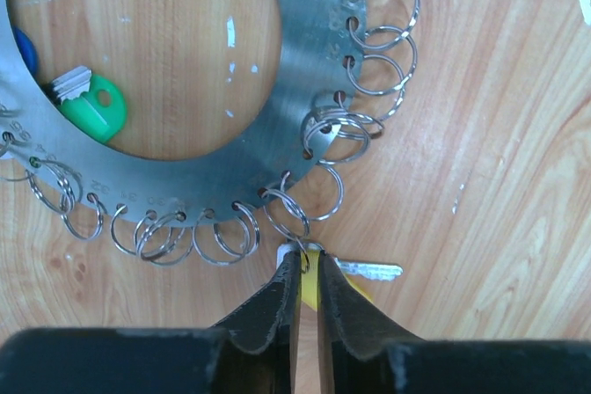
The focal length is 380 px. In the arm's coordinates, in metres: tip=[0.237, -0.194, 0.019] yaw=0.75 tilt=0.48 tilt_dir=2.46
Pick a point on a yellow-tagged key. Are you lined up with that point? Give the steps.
Yellow-tagged key: at (368, 269)
Spot straight below the gripper: (311, 246)
Offset right in the image ≈ 0.024 m
Offset up in the image ≈ -0.010 m
Image right, in the arm's axes = (cos(yaw), sin(yaw)) = (cos(0.75), sin(0.75)) = (0.732, 0.682)
Image up, in the arm's axes = (-sin(yaw), cos(yaw)) = (-0.682, 0.732)
Move = offset right × image right + offset up × image up = 0.024 × (0.732, 0.682) + (-0.010) × (-0.682, 0.732) = (0.024, 0.009) m
Goal = tip + move = (0.237, -0.194) + (0.024, 0.009) = (0.261, -0.185) m
Length of the move = √(0.024² + 0.009²) = 0.026 m
Lined up (within 0.02 m)? 0.026 ≥ 0.02, so no
